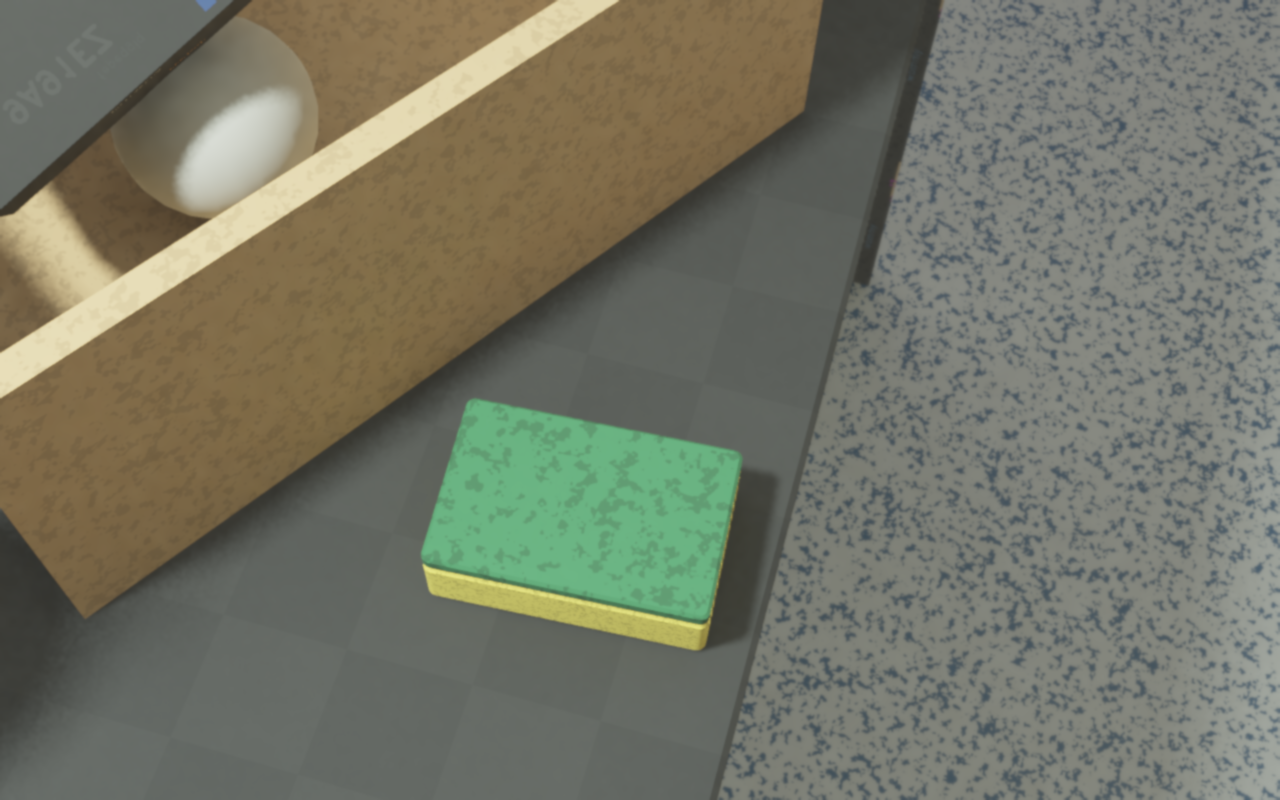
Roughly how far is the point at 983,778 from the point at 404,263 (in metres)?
1.050

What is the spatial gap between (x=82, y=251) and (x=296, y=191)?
0.535ft

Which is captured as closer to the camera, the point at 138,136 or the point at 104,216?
the point at 138,136

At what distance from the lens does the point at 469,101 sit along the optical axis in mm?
440

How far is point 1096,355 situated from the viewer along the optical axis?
1.597 meters

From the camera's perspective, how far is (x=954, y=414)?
156.2 centimetres

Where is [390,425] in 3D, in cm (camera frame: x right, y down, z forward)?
(-8.0, 0.8, 52.5)

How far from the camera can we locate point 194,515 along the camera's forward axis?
0.493m

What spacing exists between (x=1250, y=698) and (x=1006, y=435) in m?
0.318

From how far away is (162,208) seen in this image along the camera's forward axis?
56.0 centimetres

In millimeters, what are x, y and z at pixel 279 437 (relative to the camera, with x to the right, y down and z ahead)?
(-109, 11, 495)

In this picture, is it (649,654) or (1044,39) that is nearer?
(649,654)

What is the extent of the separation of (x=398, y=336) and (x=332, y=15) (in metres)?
0.164

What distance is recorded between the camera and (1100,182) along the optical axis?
5.572ft

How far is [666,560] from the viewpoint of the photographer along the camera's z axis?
1.556 ft

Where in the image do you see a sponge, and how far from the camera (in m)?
(583, 523), 0.479 m

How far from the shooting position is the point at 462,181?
0.465 meters

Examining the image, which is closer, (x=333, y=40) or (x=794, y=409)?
(x=794, y=409)
